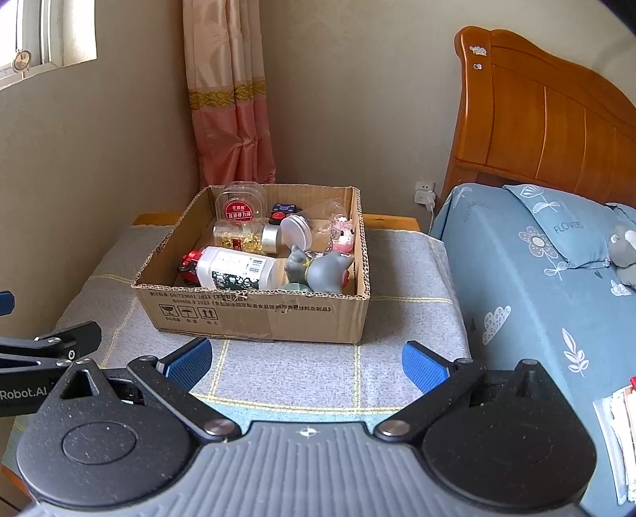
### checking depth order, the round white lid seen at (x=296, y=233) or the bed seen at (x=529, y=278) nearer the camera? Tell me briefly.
Looks like the round white lid.

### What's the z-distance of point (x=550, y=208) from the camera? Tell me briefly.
Maybe 686 mm.

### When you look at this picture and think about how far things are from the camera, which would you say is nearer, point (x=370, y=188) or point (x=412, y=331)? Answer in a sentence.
Point (x=412, y=331) is nearer.

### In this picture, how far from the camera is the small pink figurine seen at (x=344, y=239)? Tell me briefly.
About 409 mm.

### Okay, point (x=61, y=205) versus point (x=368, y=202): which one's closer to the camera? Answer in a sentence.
Point (x=61, y=205) is closer.

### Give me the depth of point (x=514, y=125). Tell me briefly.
Approximately 769 mm.

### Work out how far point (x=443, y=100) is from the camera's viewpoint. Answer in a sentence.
Point (x=443, y=100) sits about 908 mm away.

